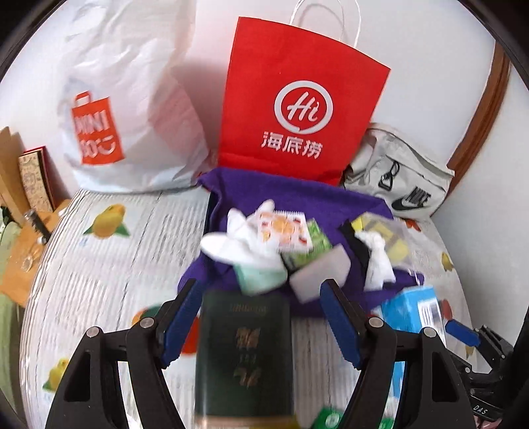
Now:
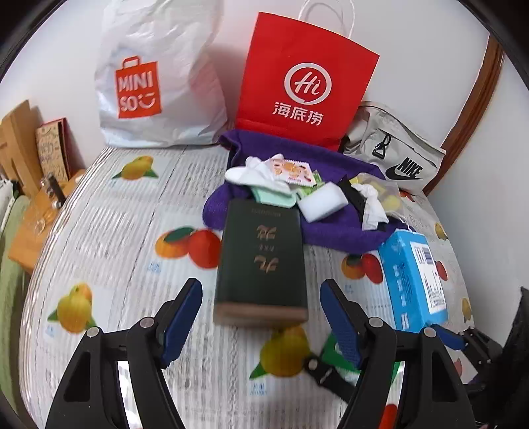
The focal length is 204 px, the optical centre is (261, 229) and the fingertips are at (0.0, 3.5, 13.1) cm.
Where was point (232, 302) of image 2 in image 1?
[212, 416]
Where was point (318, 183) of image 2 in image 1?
[316, 245]
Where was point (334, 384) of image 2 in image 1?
out of view
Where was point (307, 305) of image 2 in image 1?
[293, 412]
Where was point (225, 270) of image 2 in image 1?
[203, 383]
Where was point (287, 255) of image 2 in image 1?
[272, 362]
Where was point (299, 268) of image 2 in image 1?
[286, 376]
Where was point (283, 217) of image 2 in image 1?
[269, 313]
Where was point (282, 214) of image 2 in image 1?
[268, 308]
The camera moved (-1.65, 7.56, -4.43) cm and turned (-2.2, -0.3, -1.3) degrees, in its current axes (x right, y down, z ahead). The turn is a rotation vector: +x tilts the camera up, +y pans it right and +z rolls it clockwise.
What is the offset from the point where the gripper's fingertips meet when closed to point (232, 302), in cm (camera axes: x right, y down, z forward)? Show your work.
Match in image 1: (212, 416)
Lens distortion: too large to triangulate
Depth ≈ 14.7 cm
Right of the camera ≈ -2.2 cm
Down from the camera ≈ 5.6 cm
Offset = (right, down, depth) - fingertips = (-2.2, 5.6, 14.7) - (0.0, 3.5, 13.1) = (-2.2, 2.1, 1.6) cm
Would closing now pinch that exact spot? no
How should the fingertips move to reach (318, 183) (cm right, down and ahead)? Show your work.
Match in image 1: (316, 245)
Lens distortion: small
With the camera's turn undone = (316, 245) rotated by (2.2, 0.3, 1.3) degrees = (317, 238)
Shift in y = 238 - 183 = 55 px
Pixels from centre = 238 - 229 = 9 px
Depth = (focal length * move down - pixels from centre * move ahead) / shift = (204 * 7.56 - 9 * (-4.43)) / 55 = (1542.24 - (-39.87)) / 55 = 1582.11 / 55 = 28.8 cm
Right of the camera ≈ 8.5 cm
Down from the camera ≈ -6.7 cm
Offset = (right, down, depth) - fingertips = (8.5, -6.7, 28.8) - (0.0, 3.5, 13.1) = (8.5, -10.2, 15.7) cm
Would closing now pinch that exact spot? no
